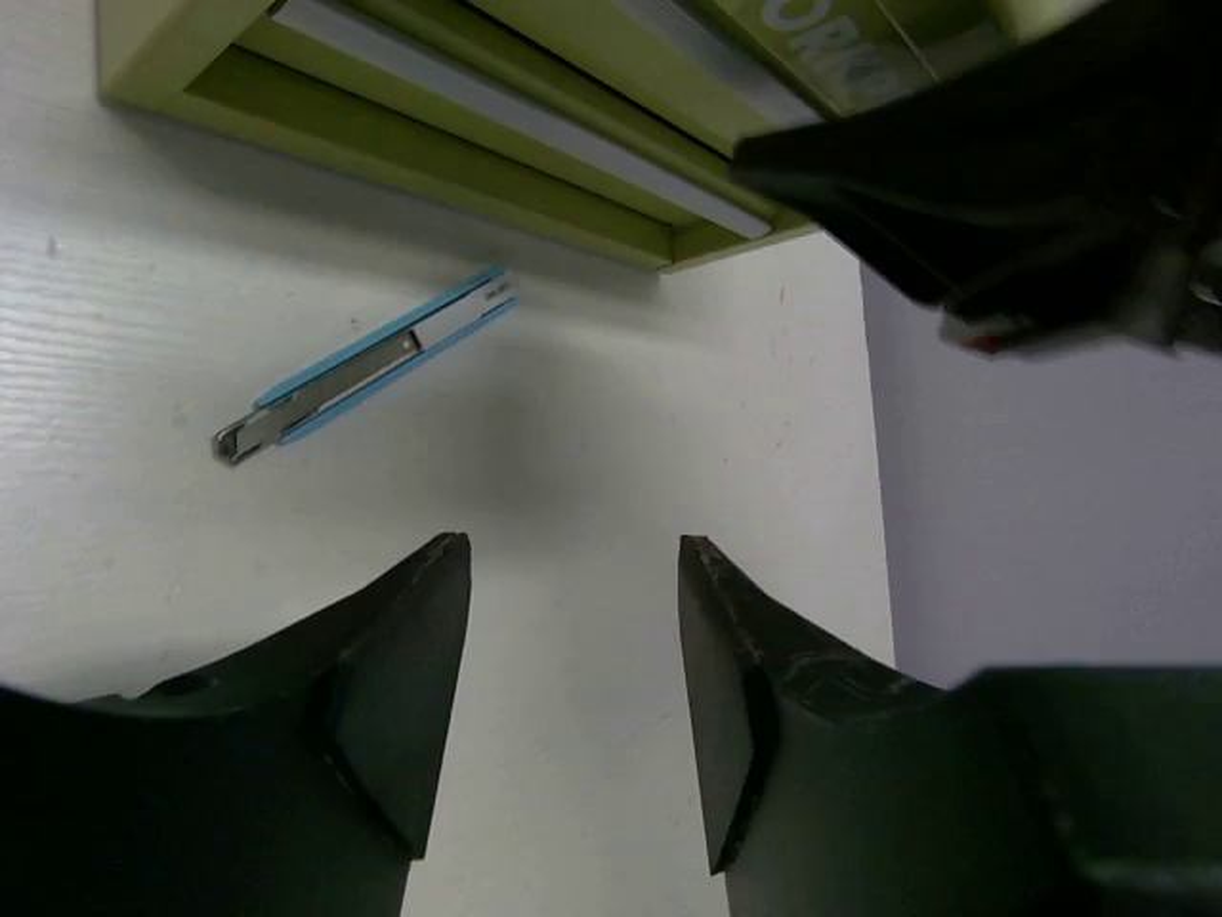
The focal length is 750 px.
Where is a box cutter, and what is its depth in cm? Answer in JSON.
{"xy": [340, 381], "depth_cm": 25.6}
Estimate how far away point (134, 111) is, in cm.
21.5
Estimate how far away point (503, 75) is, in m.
0.224
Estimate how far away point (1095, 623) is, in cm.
60.1
